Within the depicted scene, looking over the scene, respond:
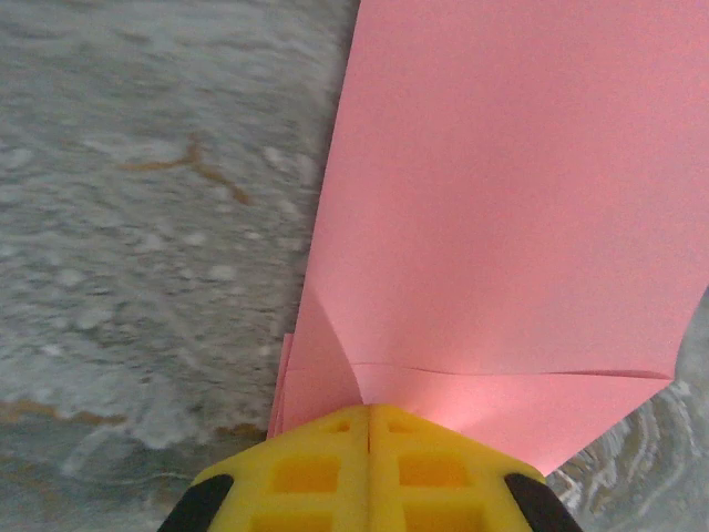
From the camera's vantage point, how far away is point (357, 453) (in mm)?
69

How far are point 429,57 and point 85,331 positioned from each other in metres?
0.077

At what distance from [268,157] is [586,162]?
2.54 inches

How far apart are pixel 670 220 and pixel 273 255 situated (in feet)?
0.296

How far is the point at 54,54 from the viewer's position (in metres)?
0.064

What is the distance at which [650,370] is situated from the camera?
112 mm

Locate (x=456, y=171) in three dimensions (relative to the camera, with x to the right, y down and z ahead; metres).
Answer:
(0.019, -0.018, 0.083)

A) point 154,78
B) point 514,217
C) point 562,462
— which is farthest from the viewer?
point 562,462

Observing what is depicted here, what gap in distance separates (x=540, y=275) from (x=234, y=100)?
0.230 feet

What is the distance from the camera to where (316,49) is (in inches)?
2.90

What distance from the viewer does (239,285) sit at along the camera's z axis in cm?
8.0

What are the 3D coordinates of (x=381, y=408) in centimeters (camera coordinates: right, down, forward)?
(0.4, 2.8, 8.6)

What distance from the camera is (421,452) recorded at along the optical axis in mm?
70

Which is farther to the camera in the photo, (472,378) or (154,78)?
(472,378)

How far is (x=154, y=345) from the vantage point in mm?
79

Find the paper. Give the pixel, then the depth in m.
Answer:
(497, 200), 0.087 m

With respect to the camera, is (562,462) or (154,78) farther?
(562,462)

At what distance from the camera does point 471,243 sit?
8.7 cm
